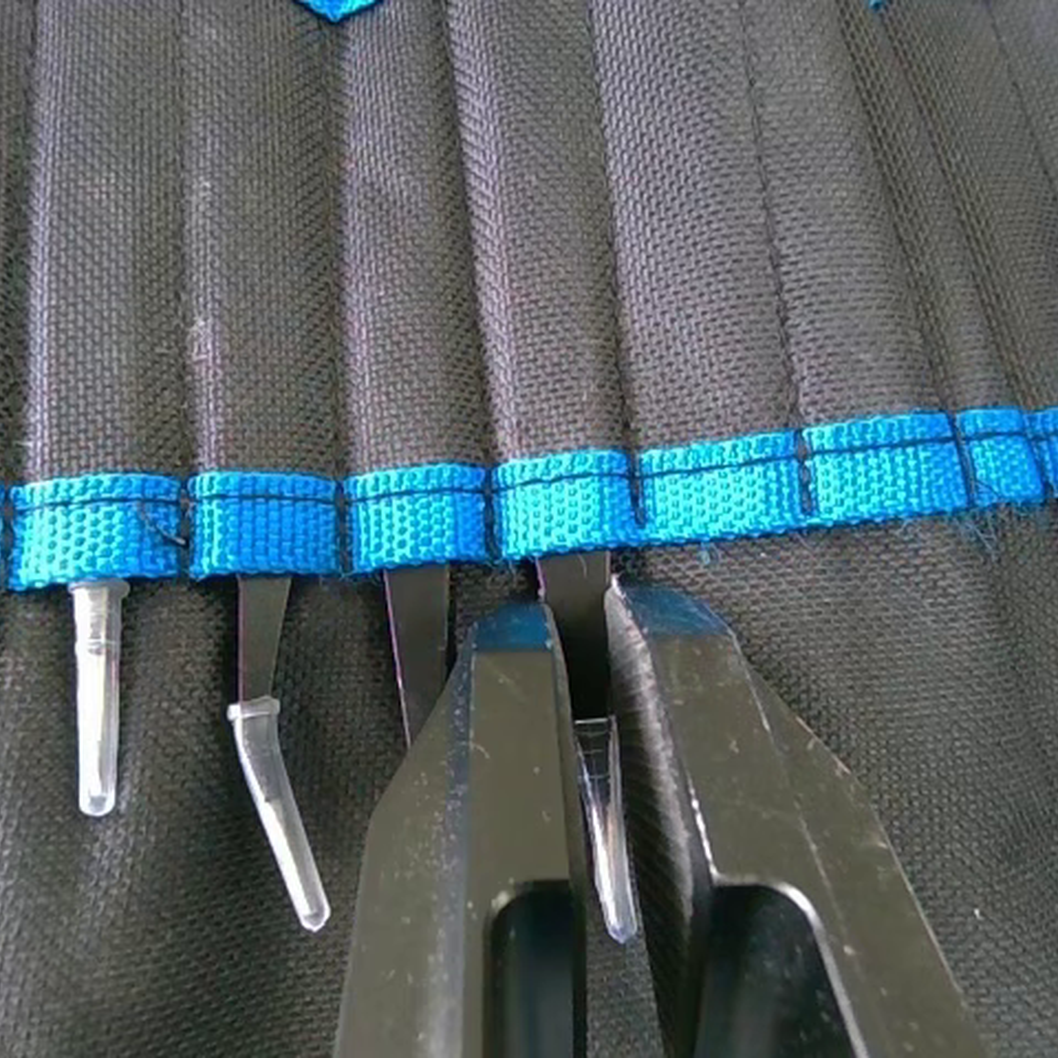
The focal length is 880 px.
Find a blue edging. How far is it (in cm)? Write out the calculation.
Pixel: (918, 463)
Opposite edges: (542, 456), (549, 553)
Size in pixels = √((549 − 542)² + (553 − 456)²) = 97 px
True size ≈ 1.2 cm
Distance from the camera = focal length × true size / size in pixels = 880 × 1.2 / 97 = 10.9 cm
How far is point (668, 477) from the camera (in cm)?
10.4
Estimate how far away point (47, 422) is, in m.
0.099
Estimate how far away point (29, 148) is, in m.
0.110
